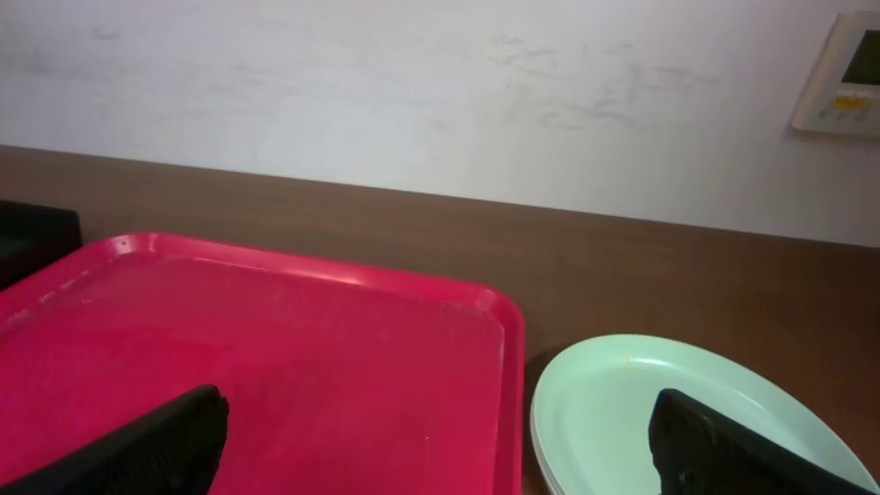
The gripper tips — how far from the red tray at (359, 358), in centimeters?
roughly 26.1 cm
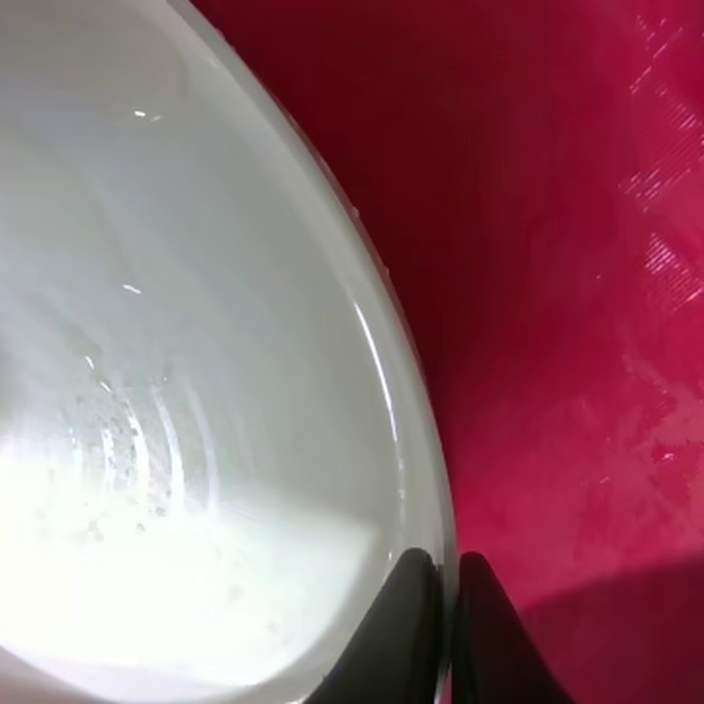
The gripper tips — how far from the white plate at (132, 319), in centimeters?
roughly 6.5 cm
